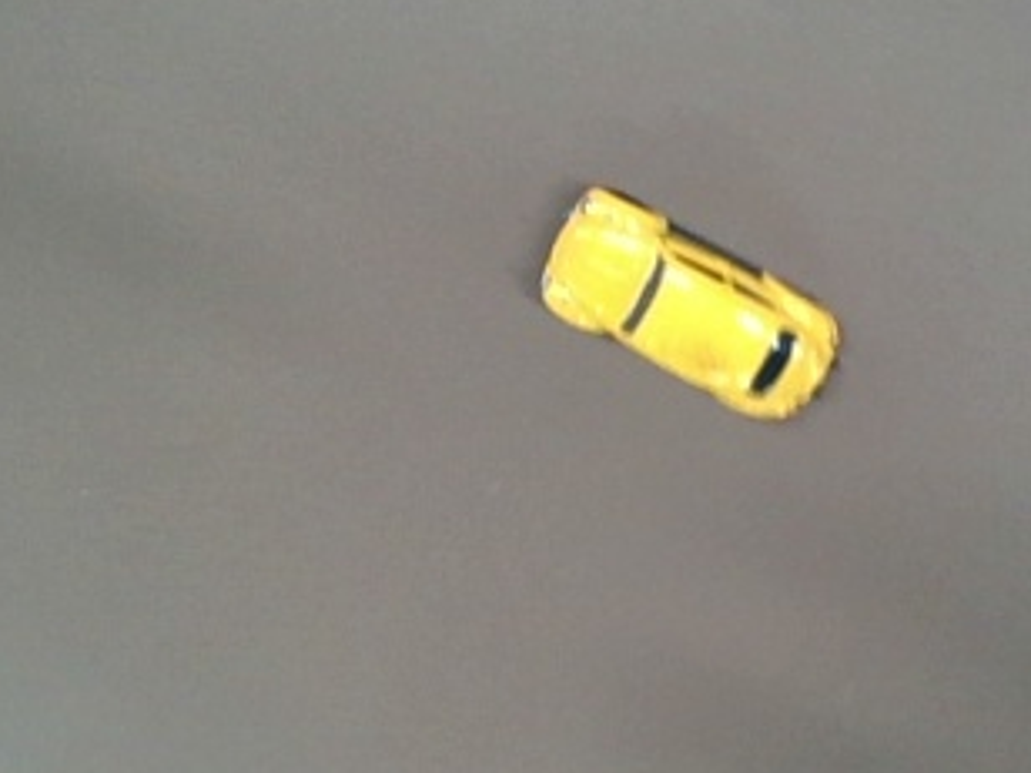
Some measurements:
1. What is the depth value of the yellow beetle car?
443 millimetres.
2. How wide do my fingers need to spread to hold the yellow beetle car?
45 millimetres.
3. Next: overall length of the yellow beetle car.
105 millimetres.
